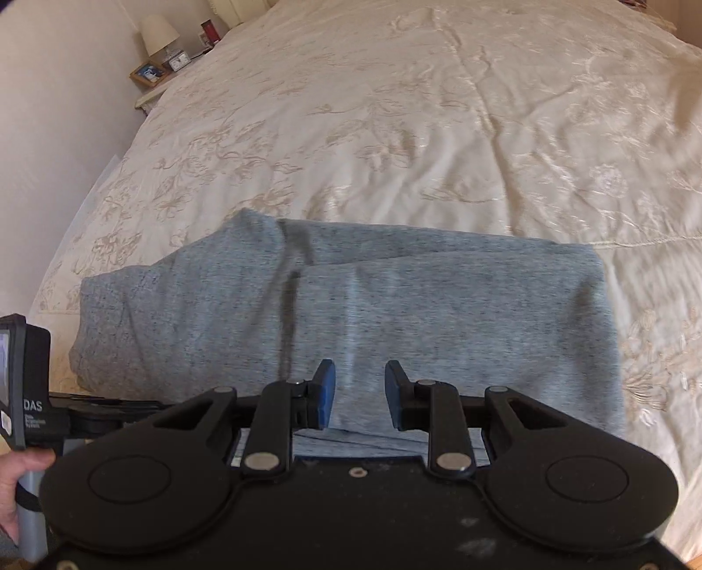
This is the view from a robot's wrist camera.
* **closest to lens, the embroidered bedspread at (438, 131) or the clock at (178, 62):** the embroidered bedspread
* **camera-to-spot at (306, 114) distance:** 17 inches
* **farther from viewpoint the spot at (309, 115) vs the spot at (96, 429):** the spot at (309, 115)
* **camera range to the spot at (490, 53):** 16 inches
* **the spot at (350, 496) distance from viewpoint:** 2 inches
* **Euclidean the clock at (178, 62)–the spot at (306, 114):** 63 inches
